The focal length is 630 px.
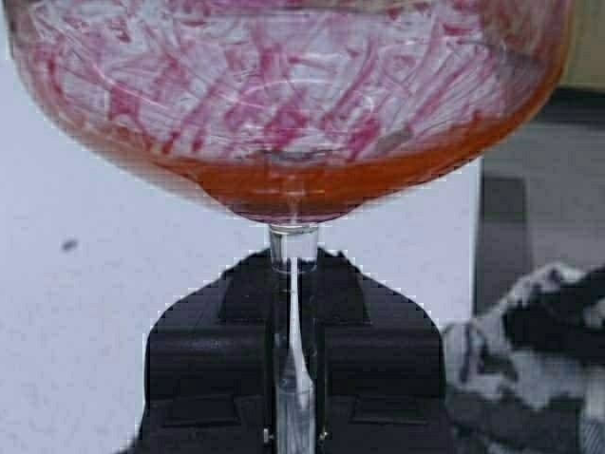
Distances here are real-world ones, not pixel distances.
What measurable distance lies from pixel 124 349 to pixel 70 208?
0.565ft

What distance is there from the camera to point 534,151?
2.640 metres

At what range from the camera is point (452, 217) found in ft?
1.472

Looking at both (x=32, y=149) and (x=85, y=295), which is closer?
(x=85, y=295)

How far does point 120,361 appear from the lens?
31.9 cm

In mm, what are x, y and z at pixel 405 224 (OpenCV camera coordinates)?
(71, -2, 438)

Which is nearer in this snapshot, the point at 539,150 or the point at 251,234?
the point at 251,234

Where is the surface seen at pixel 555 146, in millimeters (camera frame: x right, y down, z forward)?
(1076, -342, 2688)

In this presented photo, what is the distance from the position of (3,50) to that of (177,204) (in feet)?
1.613

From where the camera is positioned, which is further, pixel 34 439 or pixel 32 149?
pixel 32 149

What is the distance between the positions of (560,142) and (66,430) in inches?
108.76

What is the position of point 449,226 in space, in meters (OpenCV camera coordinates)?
(0.102, 0.000, 0.436)

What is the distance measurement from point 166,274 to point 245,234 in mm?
65

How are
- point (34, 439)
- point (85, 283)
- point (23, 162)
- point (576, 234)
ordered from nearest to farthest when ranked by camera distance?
point (34, 439) < point (85, 283) < point (23, 162) < point (576, 234)

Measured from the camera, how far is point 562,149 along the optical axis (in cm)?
265.8

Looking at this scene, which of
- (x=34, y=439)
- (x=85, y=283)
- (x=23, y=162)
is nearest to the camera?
(x=34, y=439)

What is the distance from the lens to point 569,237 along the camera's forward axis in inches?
80.67

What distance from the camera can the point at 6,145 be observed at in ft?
1.834

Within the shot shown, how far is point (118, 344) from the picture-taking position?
330mm

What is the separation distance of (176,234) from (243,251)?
0.171ft

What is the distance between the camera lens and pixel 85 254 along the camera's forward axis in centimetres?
40.7

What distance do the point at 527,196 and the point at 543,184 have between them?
0.132m

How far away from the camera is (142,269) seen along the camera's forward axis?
0.391 m
